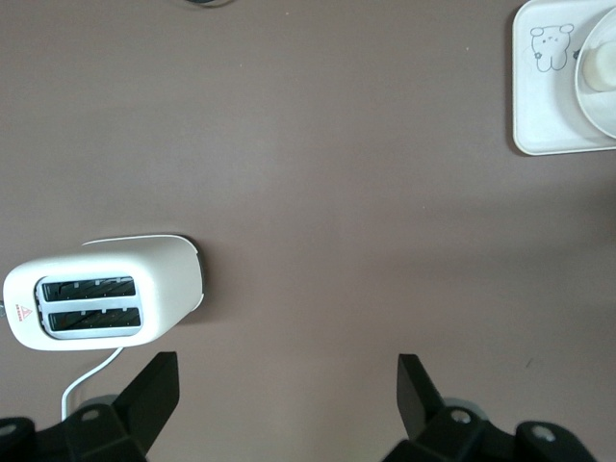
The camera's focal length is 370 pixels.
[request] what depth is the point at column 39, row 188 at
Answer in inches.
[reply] The estimated depth of the point at column 39, row 188 from the camera is 25.0 inches.
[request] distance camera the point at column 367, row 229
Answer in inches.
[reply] From where the picture was taken, the point at column 367, row 229 is about 23.9 inches away.
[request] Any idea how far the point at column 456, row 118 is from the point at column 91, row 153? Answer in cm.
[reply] Taking depth into account, the point at column 456, row 118 and the point at column 91, row 153 are 59.5 centimetres apart.
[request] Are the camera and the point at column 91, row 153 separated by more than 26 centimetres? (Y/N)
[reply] Y
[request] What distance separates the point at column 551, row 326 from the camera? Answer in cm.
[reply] The point at column 551, row 326 has a depth from the camera of 60.7 centimetres.
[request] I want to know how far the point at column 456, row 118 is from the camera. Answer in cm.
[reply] Seen from the camera, the point at column 456, row 118 lies at a depth of 57.2 centimetres.
